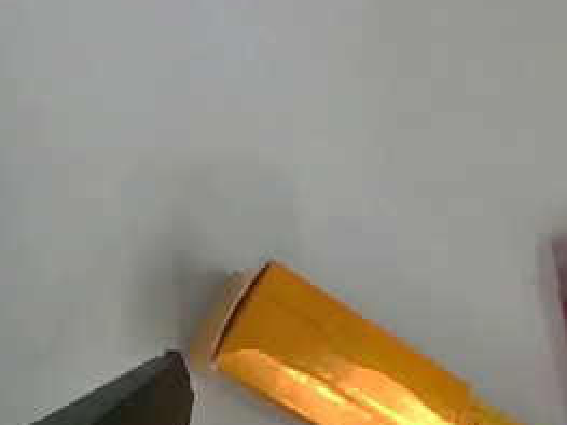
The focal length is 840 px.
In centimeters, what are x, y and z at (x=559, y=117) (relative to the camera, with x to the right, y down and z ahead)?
(12.8, -4.5, 38.1)

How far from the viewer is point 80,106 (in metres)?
0.318

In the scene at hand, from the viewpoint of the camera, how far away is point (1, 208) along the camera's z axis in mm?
302

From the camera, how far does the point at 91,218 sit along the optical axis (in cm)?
31.0

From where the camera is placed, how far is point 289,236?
32.9 centimetres

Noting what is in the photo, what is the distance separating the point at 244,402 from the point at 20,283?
8.6 cm

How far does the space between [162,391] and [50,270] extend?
172mm

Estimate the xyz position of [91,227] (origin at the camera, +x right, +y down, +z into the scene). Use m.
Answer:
(-0.065, 0.006, 0.309)

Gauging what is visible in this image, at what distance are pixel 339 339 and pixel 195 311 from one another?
6.3 centimetres

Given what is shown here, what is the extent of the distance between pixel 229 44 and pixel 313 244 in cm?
8.4

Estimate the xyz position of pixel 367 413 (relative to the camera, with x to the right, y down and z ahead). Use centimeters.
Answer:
(2.7, 6.5, 27.2)

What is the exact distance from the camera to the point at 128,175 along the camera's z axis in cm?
31.7

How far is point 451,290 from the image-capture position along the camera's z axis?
1.132ft

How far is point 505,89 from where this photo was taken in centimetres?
37.5

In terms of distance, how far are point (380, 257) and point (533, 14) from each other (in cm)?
14.5

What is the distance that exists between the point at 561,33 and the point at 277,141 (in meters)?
0.156

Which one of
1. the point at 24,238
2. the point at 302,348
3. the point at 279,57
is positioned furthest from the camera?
the point at 279,57

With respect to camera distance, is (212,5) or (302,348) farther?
(212,5)

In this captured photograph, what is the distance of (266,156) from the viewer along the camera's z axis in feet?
1.097

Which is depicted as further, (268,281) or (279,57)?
(279,57)

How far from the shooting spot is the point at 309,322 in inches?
10.71

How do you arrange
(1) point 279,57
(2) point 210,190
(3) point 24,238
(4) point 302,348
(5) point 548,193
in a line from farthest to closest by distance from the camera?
(5) point 548,193
(1) point 279,57
(2) point 210,190
(3) point 24,238
(4) point 302,348

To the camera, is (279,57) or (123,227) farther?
(279,57)
